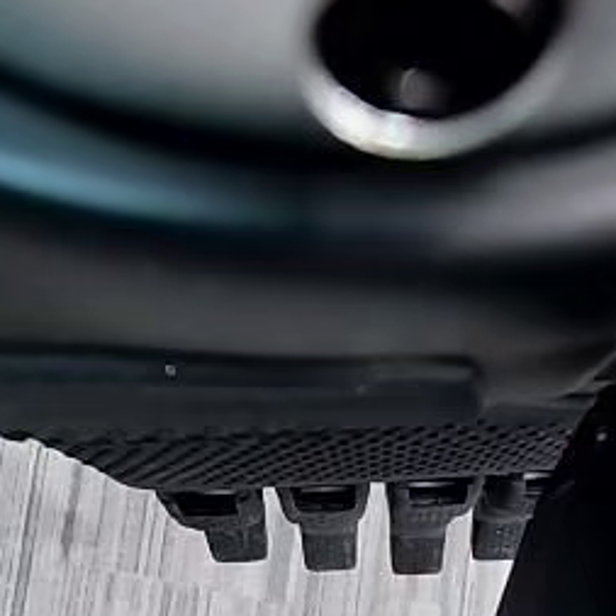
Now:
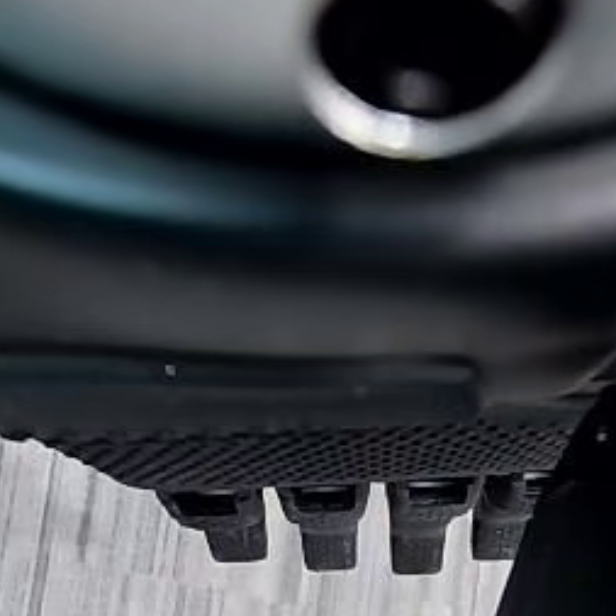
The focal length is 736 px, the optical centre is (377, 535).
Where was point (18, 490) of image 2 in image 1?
[0, 488]
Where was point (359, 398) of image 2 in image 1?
on the gripper
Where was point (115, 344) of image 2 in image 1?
on the gripper
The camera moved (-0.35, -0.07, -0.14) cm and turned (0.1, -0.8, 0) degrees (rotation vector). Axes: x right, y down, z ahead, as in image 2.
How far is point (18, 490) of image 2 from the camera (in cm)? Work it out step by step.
In image 1: (0, 488)
Lens distortion: small
Without the rotation = (0, 488) rotated by (-0.1, 0.8, 0) degrees = (13, 490)
Parallax in x = 13 − 18 = -5 px, too small to triangulate
Estimated depth ≈ 66.8 cm
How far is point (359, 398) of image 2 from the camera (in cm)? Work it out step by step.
In image 1: it moves with the camera, so can't triangulate
Estimated depth ≈ 6.3 cm
